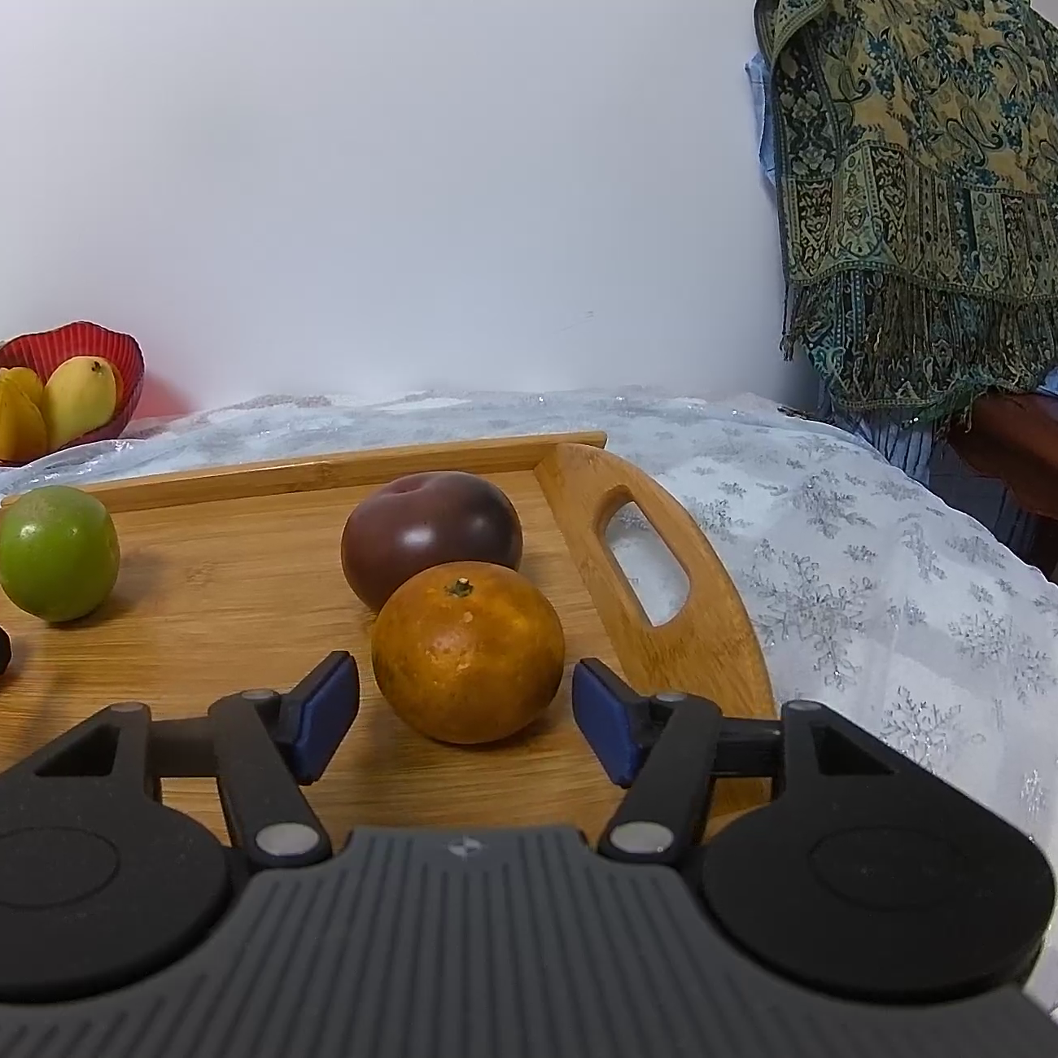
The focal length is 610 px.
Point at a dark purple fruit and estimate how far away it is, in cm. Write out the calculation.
Location: (417, 523)
Endpoints: (341, 558), (513, 507)
Span in pixels = √((513 - 341)² + (558 - 507)²) = 179 px
Actual span ≈ 6.5 cm
Distance from the camera = focal length × actual span / span in pixels = 610 × 6.5 / 179 = 22.2 cm
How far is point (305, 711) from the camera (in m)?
0.098
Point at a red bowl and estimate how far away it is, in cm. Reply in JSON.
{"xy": [47, 351], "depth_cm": 55.0}
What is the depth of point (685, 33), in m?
0.477
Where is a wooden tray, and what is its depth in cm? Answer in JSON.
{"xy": [232, 592], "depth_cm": 24.5}
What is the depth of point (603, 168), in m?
0.556
